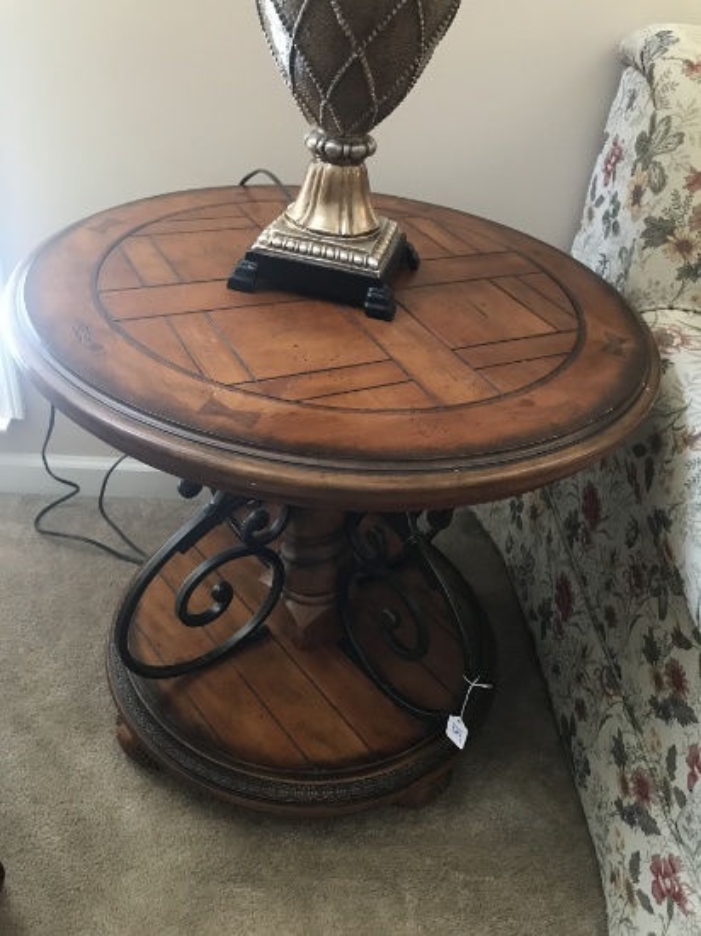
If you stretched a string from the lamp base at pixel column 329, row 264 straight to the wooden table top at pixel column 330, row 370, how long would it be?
Around 0.5 ft.
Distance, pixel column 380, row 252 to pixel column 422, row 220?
Around 0.9 ft.
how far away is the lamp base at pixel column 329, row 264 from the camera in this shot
Around 4.7 ft.
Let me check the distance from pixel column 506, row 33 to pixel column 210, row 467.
Around 2.8 ft.
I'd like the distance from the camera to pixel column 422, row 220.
Around 5.5 ft.
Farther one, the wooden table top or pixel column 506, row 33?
Pixel column 506, row 33.
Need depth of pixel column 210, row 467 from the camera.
Around 4.0 ft.
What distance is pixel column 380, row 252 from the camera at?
Around 4.7 ft.
